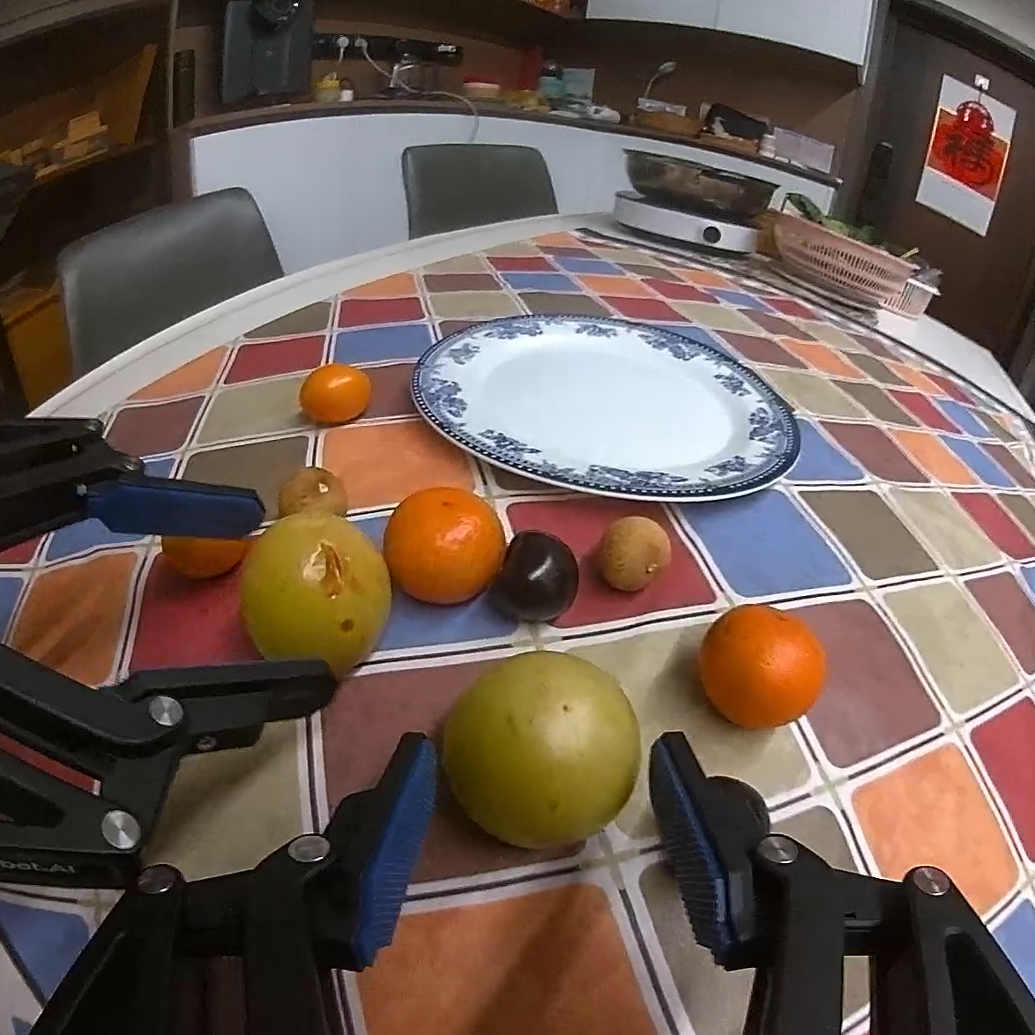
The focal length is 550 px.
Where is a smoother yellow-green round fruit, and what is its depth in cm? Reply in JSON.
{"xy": [542, 748], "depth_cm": 11.1}
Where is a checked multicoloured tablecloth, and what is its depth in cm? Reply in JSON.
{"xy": [525, 1007], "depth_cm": 10.5}
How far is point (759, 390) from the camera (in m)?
0.307
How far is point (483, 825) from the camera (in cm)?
12.2
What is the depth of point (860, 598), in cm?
20.9
